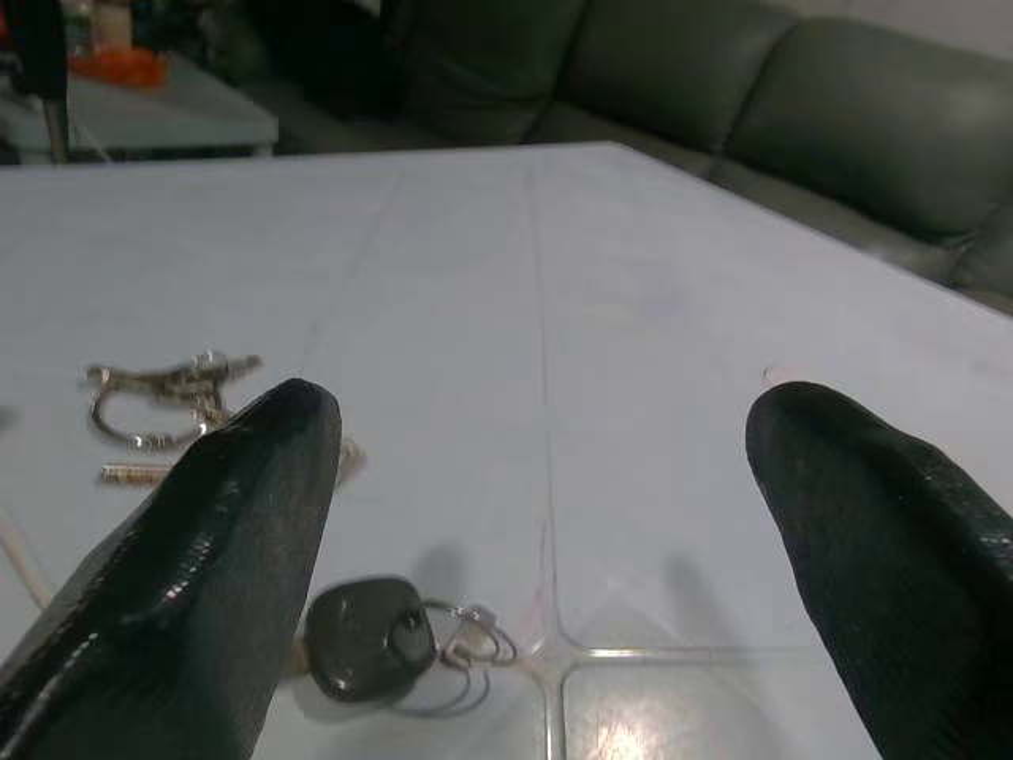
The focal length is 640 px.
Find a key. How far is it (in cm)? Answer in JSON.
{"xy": [371, 642], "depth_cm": 17.4}
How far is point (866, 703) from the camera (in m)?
0.076
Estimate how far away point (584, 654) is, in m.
0.198
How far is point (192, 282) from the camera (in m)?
0.311
